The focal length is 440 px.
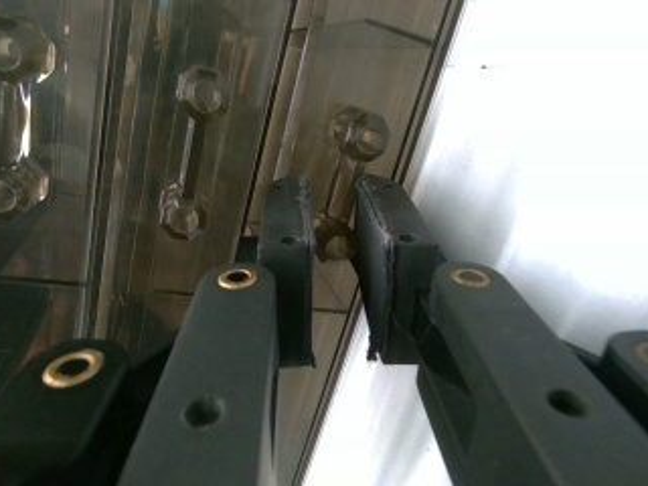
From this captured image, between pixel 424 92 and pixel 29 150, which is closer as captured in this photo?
pixel 29 150

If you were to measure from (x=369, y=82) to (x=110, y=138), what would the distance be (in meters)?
0.058

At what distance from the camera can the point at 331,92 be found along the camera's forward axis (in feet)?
0.325

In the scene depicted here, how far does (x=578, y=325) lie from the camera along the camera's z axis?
0.220ft

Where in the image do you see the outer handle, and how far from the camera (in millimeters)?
(5, 112), 80 millimeters

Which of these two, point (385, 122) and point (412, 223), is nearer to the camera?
point (412, 223)

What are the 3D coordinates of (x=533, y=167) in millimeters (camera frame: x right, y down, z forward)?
(37, -13, 78)

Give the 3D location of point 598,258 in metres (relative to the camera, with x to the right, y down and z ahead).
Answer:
(0.040, 0.002, 0.065)

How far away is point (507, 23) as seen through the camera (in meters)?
0.087

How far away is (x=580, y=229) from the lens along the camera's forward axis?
0.069 m

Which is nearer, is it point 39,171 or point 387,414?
point 39,171

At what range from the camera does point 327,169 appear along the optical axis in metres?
0.103

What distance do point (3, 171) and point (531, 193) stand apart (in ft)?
0.324

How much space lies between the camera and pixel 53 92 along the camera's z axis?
0.268 ft

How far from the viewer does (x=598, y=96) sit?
2.70 inches

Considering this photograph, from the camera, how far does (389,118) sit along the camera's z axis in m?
0.105

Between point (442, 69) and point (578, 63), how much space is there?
0.120ft

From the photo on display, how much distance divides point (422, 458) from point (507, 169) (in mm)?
61

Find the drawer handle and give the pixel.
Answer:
(345, 177)
